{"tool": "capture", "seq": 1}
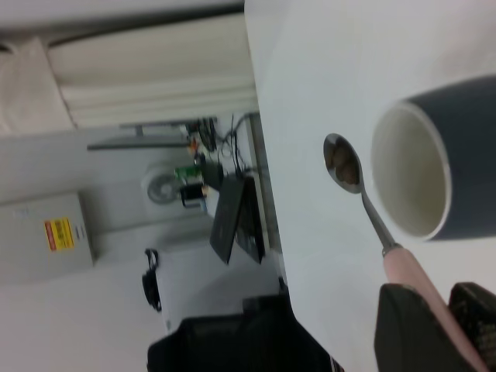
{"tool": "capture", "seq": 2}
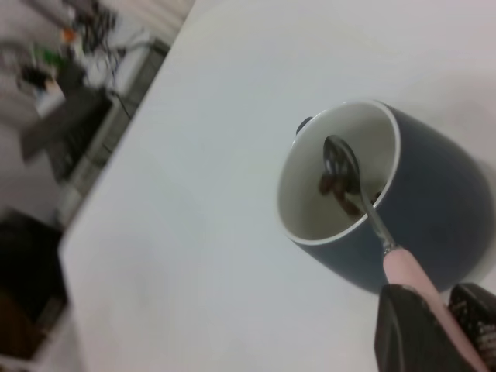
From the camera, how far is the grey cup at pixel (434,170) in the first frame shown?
Looks like 10.7 in.
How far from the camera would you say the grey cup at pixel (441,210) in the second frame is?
Somewhere near 8.5 in.
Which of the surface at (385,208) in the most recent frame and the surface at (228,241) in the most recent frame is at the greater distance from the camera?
The more distant is the surface at (228,241) in the most recent frame.
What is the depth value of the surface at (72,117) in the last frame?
Approximately 48.5 in.
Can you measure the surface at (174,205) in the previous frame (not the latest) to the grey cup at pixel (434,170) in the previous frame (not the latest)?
About 111.8 in.
